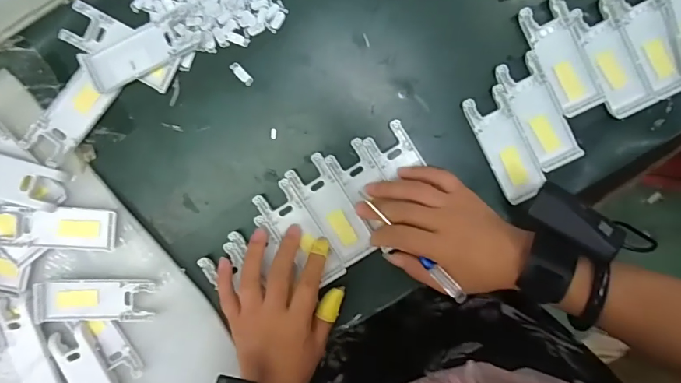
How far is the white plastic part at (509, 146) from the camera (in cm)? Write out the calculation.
Edge pixels: (470, 99), (522, 202)
Actual span ≈ 10.6 cm
Span in pixels = √((522 - 470)² + (202 - 99)²) = 115 px
Focal length ≈ 450 px
Depth = focal length × actual span / span in pixels = 450 × 10.6 / 115 = 41.5 cm
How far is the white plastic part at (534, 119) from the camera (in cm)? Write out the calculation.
Edge pixels: (503, 64), (557, 168)
Actual span ≈ 10.7 cm
Span in pixels = √((557 - 503)² + (168 - 64)²) = 117 px
Depth = focal length × actual span / span in pixels = 450 × 10.7 / 117 = 41.2 cm
